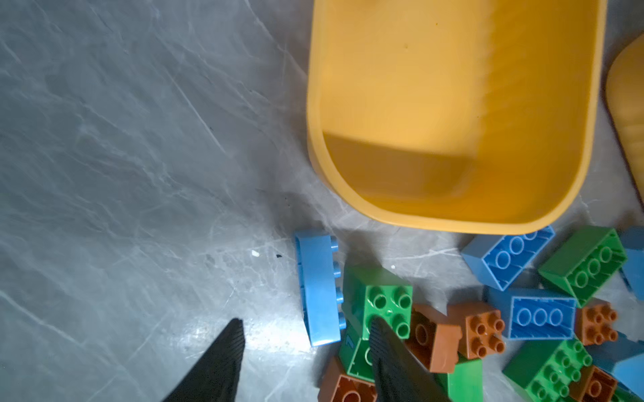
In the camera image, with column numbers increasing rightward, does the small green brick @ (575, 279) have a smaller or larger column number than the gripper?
larger
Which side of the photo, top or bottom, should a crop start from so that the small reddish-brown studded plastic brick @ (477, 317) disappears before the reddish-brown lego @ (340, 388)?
top
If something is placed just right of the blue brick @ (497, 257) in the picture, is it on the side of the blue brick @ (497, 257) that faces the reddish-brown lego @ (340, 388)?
no
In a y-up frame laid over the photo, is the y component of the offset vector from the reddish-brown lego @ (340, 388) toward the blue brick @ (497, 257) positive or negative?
positive
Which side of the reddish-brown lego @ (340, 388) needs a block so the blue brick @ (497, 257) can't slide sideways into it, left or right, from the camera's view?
right
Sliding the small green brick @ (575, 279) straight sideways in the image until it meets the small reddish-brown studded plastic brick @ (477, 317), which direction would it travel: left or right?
left
